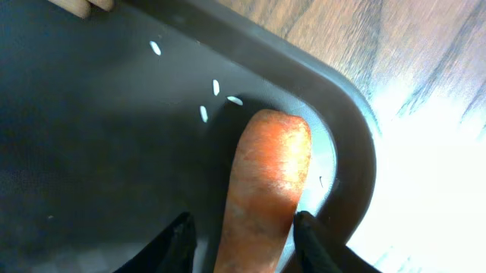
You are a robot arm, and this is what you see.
How much further along its pointing direction must the tool tip go to reach the level of the black tray at x=115, y=159 in inches? Return JSON.
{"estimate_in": 1.0}
Give the sideways, vertical and forward/back distances from the fingertips to the carrot at x=272, y=156. Answer in inches. Return JSON. Use signs: + is right and up and forward.
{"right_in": 0.4, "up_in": 1.1, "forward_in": 0.2}
Is the black tray at x=115, y=159 on the left or right of the gripper as seen in the photo? Return JSON.
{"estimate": "left"}
